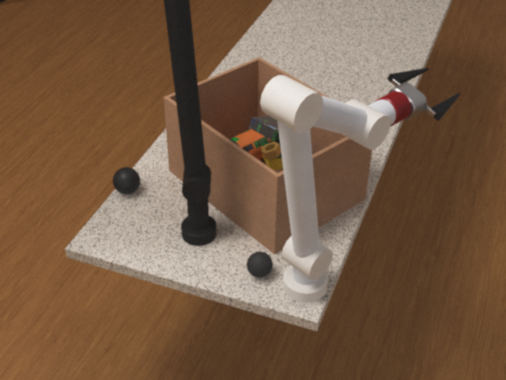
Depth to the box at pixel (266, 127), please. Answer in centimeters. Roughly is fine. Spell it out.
One hundred seventy-eight centimetres

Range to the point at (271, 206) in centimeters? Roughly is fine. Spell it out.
One hundred sixty-two centimetres

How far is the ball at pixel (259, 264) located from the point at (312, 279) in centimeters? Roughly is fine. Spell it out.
Thirteen centimetres

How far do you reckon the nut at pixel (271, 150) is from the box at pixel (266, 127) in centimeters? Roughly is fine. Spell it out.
Ten centimetres

